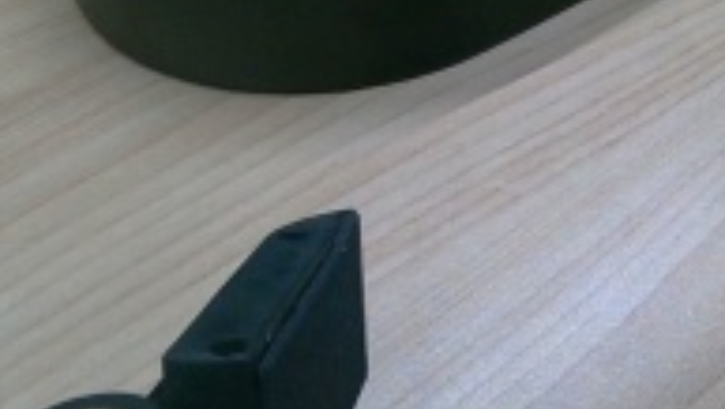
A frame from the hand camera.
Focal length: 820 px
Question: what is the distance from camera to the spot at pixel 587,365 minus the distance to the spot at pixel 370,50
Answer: -5.3 cm.

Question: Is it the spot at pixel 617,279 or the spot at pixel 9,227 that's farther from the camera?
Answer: The spot at pixel 9,227.

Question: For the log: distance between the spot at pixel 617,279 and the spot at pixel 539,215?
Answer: 2.3 cm.

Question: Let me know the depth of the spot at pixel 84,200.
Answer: 19.4 cm.

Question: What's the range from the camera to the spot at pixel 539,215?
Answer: 17.4 cm.

